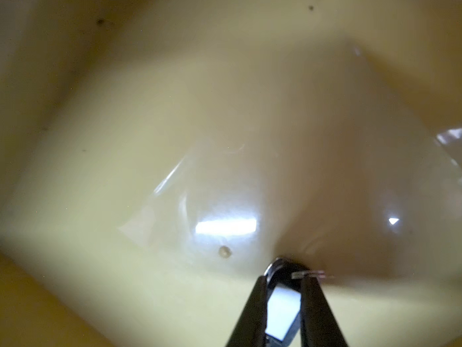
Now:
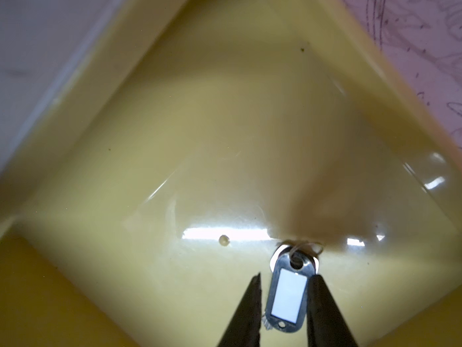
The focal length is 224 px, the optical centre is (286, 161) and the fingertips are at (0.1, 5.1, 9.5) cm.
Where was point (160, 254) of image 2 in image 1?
[155, 267]
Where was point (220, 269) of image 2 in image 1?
[222, 284]
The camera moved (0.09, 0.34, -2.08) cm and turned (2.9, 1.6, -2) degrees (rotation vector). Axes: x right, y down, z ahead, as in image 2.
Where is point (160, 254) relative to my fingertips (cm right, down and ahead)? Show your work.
Same point in image 1: (155, 267)
Lens distortion: small
Corrected for the turn = (155, 267) rotated by (-2.9, -1.6, 2) degrees = (139, 278)
Parallax in y = 278 − 254 = 24 px
Pixels from centre = 278 − 161 = 117 px
Depth = (focal length × move down − pixels from centre × move ahead) ÷ parallax = (224 × 0.34 − 117 × (-2.08)) ÷ 24 = (76.16 − (-243.36)) ÷ 24 = 319.52 ÷ 24 = 13.3 cm
Right of the camera ≈ -7.5 cm
Down from the camera ≈ 5.1 cm
From the fingertips = (right, down, depth) − fingertips = (-7.5, 5.1, 13.3) − (0.1, 5.1, 9.5) = (-7.6, 0.0, 3.8) cm
Would closing now pinch that exact spot? no
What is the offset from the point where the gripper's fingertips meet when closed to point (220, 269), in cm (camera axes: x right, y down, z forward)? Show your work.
Same point in image 1: (222, 284)
Lens distortion: small
Corrected for the turn = (222, 284) rotated by (-2.9, -1.6, 2) degrees = (209, 298)
Parallax in y = 298 − 269 = 29 px
Pixels from centre = 298 − 161 = 137 px
Depth = (focal length × move down − pixels from centre × move ahead) ÷ parallax = (224 × 0.34 − 137 × (-2.08)) ÷ 29 = (76.16 − (-284.96)) ÷ 29 = 361.12 ÷ 29 = 12.5 cm
Right of the camera ≈ -3.7 cm
Down from the camera ≈ 5.6 cm
From the fingertips = (right, down, depth) − fingertips = (-3.7, 5.6, 12.5) − (0.1, 5.1, 9.5) = (-3.8, 0.5, 3.0) cm
Would closing now pinch that exact spot? no
